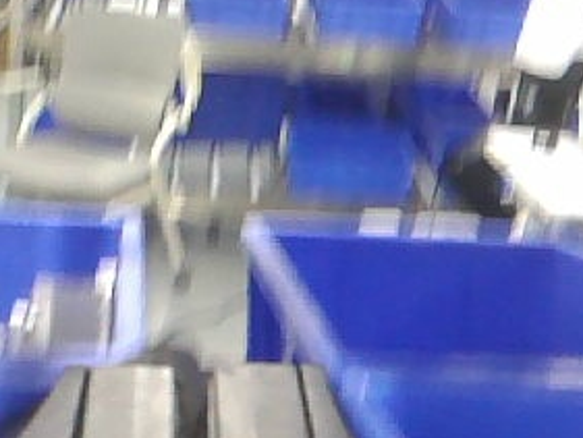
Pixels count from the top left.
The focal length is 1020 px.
depth reading for the spot at (355,426) ... 55.2 cm
the spot at (79,418) camera range ... 10.0 cm
the spot at (395,299) depth from viewpoint ... 103.6 cm
the spot at (79,418) to the spot at (104,409) dist ... 0.3 cm
range to the spot at (449,436) ... 61.8 cm
the spot at (276,385) depth ... 10.8 cm
the spot at (50,407) distance to camera ... 10.3 cm
